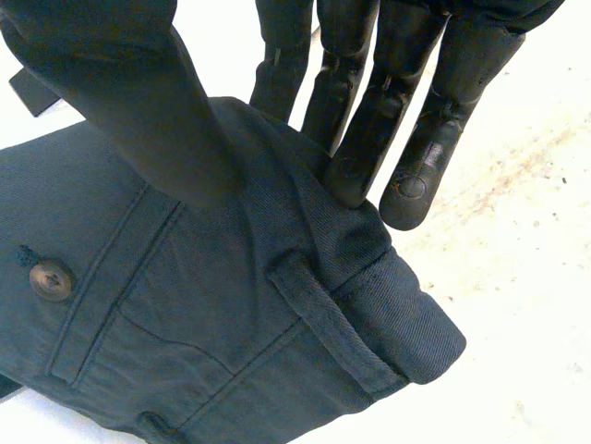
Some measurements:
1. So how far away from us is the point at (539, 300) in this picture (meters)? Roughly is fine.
0.57 m.
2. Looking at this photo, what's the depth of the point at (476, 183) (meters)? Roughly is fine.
0.65 m.
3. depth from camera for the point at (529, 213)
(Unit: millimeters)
599 mm.
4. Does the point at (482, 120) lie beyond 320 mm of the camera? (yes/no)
Yes.
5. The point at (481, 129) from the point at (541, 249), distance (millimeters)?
233 mm.
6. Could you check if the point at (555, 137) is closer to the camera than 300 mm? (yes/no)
No.
